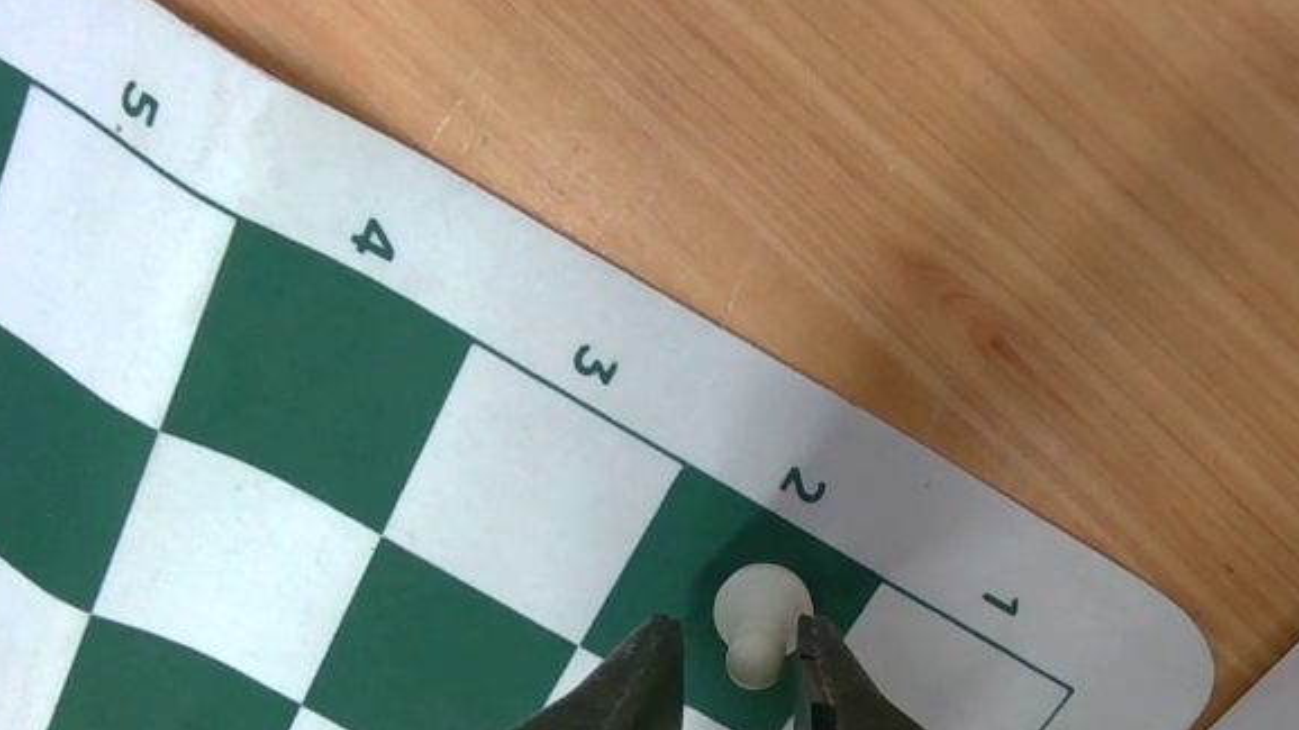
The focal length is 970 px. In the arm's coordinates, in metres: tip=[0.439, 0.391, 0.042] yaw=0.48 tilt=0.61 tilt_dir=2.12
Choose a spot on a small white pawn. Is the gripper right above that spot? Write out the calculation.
Small white pawn: at (760, 600)
Going straight down, the gripper lands at: (740, 624)
Offset right in the image ≈ 0.003 m
Offset up in the image ≈ 0.003 m
Image right, in the arm's axes = (cos(yaw), sin(yaw)) = (cos(0.48), sin(0.48)) = (0.887, 0.462)
Image up, in the arm's axes = (-sin(yaw), cos(yaw)) = (-0.462, 0.887)
Move = offset right · image right + offset up · image up = 0.003 · (0.887, 0.462) + 0.003 · (-0.462, 0.887) = (0.001, 0.004) m
Target = tip + move = (0.439, 0.391) + (0.001, 0.004) = (0.440, 0.395) m
Length of the move = √(0.001² + 0.004²) = 0.004 m
Lined up (within 0.02 m)? 0.004 < 0.02, so yes
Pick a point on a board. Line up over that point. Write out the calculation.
Board: at (297, 454)
Going straight down, the gripper lands at: (740, 624)
Offset right in the image ≈ -0.072 m
Offset up in the image ≈ 0.026 m
Image right, in the arm's axes = (cos(yaw), sin(yaw)) = (cos(0.48), sin(0.48)) = (0.887, 0.462)
Image up, in the arm's axes = (-sin(yaw), cos(yaw)) = (-0.462, 0.887)
Move = offset right · image right + offset up · image up = -0.072 · (0.887, 0.462) + 0.026 · (-0.462, 0.887) = (-0.076, -0.010) m
Target = tip + move = (0.439, 0.391) + (-0.076, -0.010) = (0.363, 0.381) m
Length of the move = √((-0.076)² + (-0.010)²) = 0.077 m
Lined up already (within 0.02 m)? 0.077 ≥ 0.02, so no
